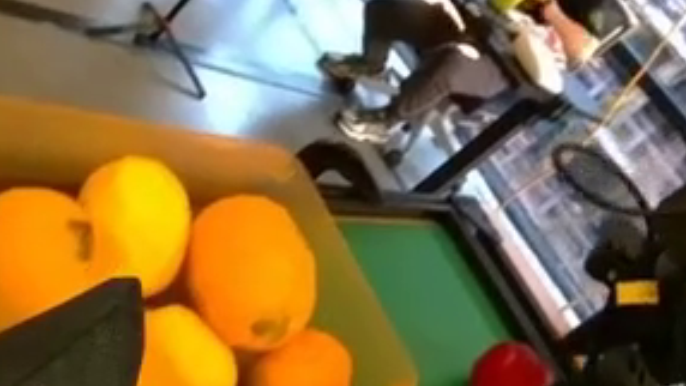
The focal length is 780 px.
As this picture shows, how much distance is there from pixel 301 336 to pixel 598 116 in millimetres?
2013

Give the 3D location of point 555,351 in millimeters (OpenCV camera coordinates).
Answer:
(211, 158, 781)

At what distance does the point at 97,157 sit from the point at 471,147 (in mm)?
1971

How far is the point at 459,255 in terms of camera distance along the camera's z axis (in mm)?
790

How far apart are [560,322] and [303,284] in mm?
492

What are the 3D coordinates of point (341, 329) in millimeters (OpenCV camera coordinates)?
(-1, 86, 488)

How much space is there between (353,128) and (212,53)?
64.9cm

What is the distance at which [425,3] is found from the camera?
7.741 ft

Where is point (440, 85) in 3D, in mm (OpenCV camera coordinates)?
(326, -367, 2650)

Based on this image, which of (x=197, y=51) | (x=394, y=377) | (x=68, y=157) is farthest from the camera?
(x=197, y=51)

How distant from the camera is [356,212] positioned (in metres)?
0.682

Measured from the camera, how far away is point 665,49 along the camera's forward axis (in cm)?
307.6

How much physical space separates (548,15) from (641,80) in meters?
1.012

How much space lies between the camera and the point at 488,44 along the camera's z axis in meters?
2.024

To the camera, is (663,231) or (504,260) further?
(504,260)

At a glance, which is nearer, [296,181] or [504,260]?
[296,181]

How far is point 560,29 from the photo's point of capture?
229.4 centimetres

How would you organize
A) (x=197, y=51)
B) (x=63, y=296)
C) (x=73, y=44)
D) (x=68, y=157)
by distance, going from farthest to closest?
(x=197, y=51) > (x=73, y=44) > (x=68, y=157) > (x=63, y=296)

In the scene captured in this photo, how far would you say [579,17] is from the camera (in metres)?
2.331

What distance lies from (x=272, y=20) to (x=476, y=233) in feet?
7.544

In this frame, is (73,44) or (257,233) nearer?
(257,233)

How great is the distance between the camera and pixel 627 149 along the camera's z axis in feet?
10.360

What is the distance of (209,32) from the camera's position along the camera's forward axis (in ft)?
8.347
